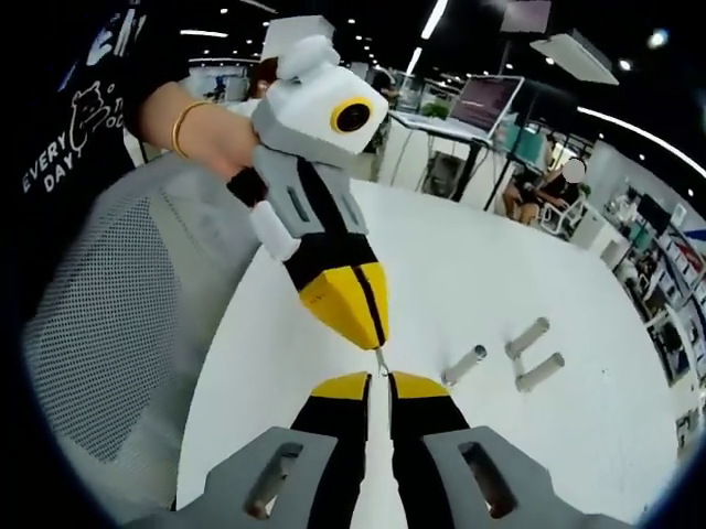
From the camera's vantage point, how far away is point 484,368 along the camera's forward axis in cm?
22.4

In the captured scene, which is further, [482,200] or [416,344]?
[482,200]

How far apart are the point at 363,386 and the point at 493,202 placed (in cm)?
228.5

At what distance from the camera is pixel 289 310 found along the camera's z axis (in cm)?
23.9

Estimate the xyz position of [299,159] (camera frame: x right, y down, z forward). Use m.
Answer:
(-0.045, -0.072, 0.137)

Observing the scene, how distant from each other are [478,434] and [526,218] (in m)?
2.280

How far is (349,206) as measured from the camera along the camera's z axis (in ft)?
0.515

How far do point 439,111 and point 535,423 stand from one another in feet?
12.886

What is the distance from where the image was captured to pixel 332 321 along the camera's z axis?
0.113 meters

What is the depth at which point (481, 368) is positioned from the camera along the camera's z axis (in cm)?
22.4

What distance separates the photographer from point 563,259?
48.9cm

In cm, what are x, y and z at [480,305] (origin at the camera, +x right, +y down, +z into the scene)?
(15.8, 5.2, 29.7)

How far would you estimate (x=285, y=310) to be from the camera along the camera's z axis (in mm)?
238

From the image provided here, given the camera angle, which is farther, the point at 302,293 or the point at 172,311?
the point at 172,311

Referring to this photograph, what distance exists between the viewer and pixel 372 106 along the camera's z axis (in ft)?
0.387

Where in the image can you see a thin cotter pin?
(382, 360)

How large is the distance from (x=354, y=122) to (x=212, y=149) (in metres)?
0.109

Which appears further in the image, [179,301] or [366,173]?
[366,173]
